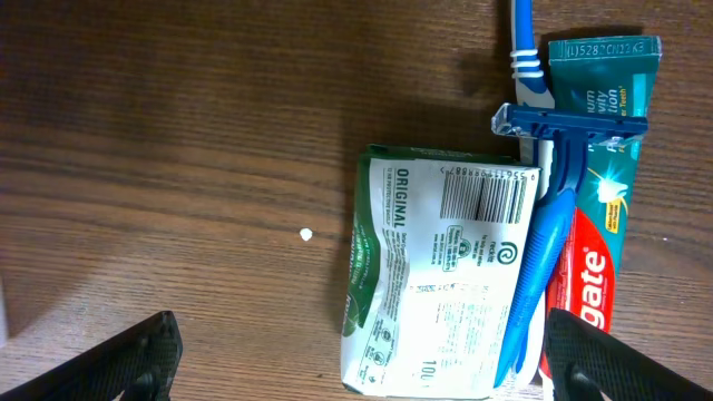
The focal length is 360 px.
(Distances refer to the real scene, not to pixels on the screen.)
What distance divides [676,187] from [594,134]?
0.06 m

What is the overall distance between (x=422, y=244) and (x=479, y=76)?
0.06m

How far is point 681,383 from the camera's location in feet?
0.20

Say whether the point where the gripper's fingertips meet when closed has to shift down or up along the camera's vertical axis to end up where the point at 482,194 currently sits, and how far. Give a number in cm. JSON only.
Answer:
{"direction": "up", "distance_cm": 3.6}

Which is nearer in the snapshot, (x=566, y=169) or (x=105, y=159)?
(x=566, y=169)

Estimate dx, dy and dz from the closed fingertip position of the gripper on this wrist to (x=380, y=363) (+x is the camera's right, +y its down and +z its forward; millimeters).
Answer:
(10, 22, 30)

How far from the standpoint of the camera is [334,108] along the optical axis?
0.13m

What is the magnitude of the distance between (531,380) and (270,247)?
0.13 metres

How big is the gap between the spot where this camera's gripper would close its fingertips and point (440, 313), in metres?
0.04

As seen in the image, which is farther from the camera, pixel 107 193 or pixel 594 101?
pixel 107 193

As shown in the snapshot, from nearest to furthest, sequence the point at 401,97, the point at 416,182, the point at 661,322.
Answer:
the point at 416,182 < the point at 401,97 < the point at 661,322

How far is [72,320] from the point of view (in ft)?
0.52

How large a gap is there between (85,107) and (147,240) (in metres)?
0.06

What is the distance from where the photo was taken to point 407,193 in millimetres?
109

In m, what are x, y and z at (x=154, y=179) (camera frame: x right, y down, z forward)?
(-0.078, -0.007, 0.140)

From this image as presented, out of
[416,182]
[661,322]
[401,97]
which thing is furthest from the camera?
[661,322]

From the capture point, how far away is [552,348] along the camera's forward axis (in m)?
0.09

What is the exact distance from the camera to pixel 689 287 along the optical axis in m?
0.15

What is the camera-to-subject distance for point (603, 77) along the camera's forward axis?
0.388 ft

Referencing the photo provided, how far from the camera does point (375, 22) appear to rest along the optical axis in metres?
0.12

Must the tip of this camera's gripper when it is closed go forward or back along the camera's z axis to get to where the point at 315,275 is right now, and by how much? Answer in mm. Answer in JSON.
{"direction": "forward", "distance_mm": 54}

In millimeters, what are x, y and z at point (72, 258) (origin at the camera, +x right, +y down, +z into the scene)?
(-117, 25, 150)

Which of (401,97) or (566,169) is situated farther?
(401,97)

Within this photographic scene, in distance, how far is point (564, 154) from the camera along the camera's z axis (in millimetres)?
110

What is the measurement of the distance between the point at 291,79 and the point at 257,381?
5.17 inches

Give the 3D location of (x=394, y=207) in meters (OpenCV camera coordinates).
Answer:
(0.013, 0.003, 0.110)

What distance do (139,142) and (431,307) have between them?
123 millimetres
